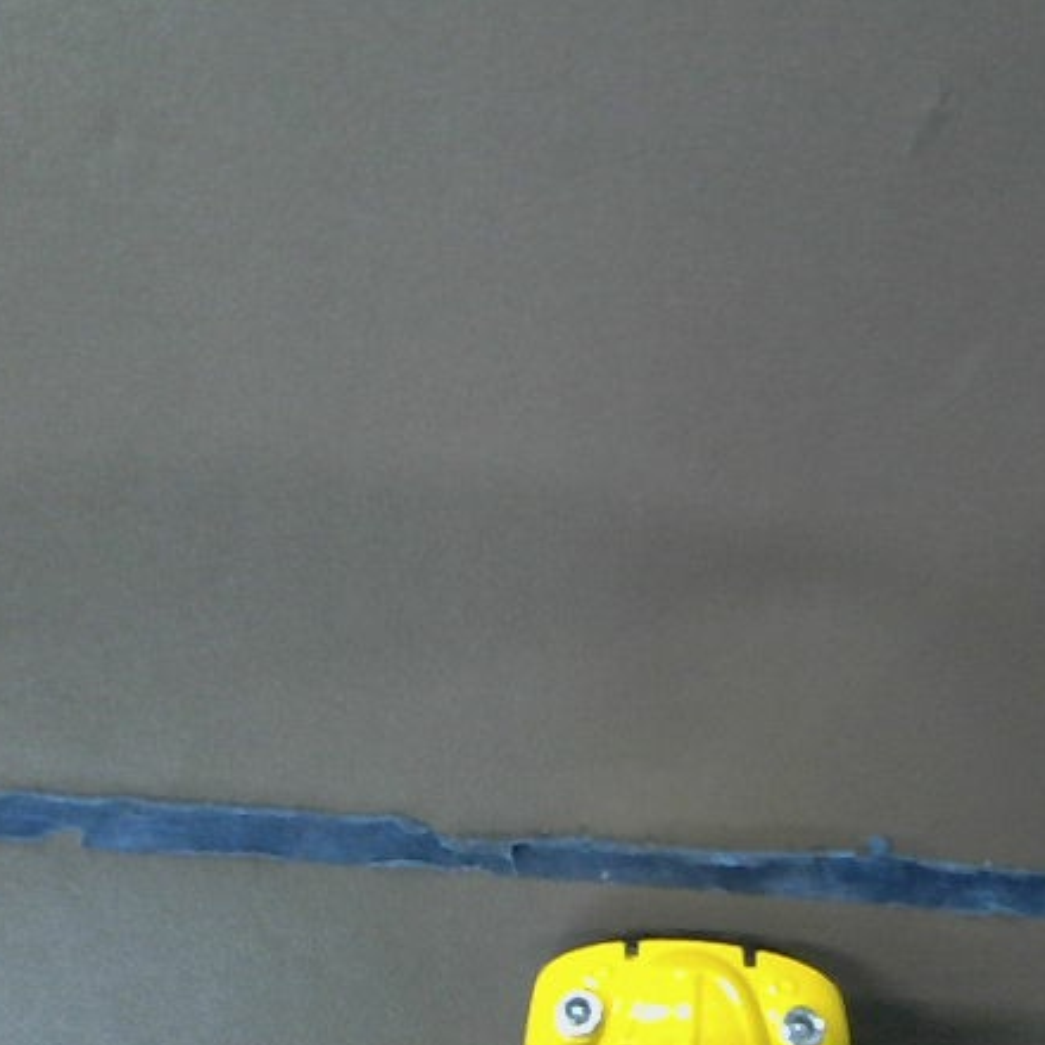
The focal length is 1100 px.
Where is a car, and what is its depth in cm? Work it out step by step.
Location: (685, 1034)
Edges: (526, 1017), (846, 1017)
Span in pixels = 846 - 526 = 320 px
Actual span ≈ 4.6 cm
Depth = focal length · actual span / span in pixels = 1100 · 4.6 / 320 = 15.8 cm
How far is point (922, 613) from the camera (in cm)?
15.5
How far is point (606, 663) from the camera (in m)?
0.159
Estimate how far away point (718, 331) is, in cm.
14.5
